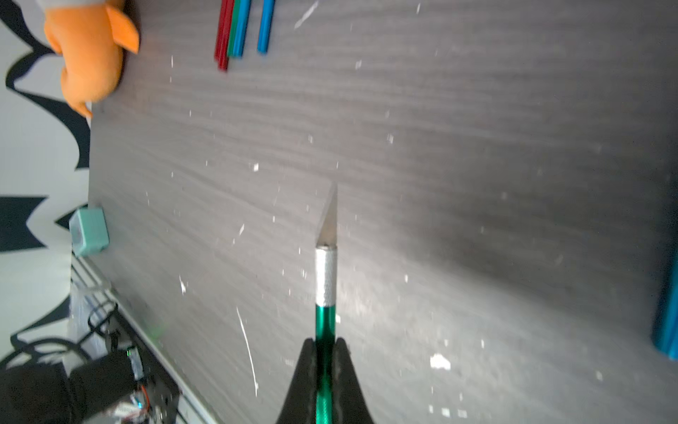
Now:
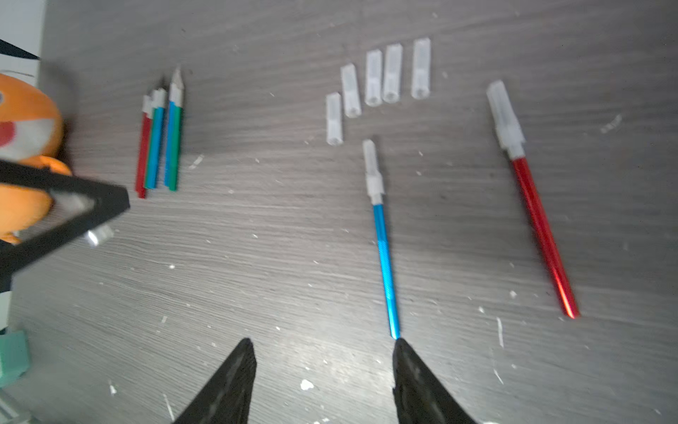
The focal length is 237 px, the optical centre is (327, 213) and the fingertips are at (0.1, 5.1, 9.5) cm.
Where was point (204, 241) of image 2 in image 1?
[305, 139]
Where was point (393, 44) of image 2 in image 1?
out of view
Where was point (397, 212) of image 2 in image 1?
out of view
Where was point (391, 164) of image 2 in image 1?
out of view
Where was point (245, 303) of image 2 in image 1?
[357, 233]
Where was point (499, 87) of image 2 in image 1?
out of view
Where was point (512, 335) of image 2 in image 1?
out of view
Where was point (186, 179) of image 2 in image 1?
[287, 44]
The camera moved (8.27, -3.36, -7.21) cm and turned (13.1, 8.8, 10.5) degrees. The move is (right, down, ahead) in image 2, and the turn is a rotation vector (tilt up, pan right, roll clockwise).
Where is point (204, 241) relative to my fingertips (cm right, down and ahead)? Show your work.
Same point in image 1: (305, 139)
Lens distortion: small
Without the rotation = (305, 139) rotated by (-13.1, -8.8, -10.5) degrees = (261, 202)
Parallax in x = 261 - 204 = 57 px
Pixels from centre = 261 - 327 = -66 px
Depth = (focal length * move right - pixels from centre * move ahead) / parallax = (237 * 8.27 - (-66) * (-7.21)) / 57 = (1959.99 - 475.86) / 57 = 1484.13 / 57 = 26.0 cm
Right of the camera ~ -13.4 cm
Down from the camera ~ 2.9 cm
Offset = (right, down, depth) - fingertips = (-13.4, 2.9, 26.0) - (0.1, 5.1, 9.5) = (-13.5, -2.2, 16.5) cm
Between the fingers? no
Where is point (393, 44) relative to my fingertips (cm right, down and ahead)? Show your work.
Same point in image 1: out of view, so can't triangulate
Depth by eye ~ 19.7 cm
Right of the camera ~ 5.6 cm
Down from the camera ~ -13.1 cm
Offset = (right, down, depth) - fingertips = (5.6, -13.1, 19.7) - (0.1, 5.1, 9.5) = (5.5, -18.2, 10.2) cm
Between the fingers? no
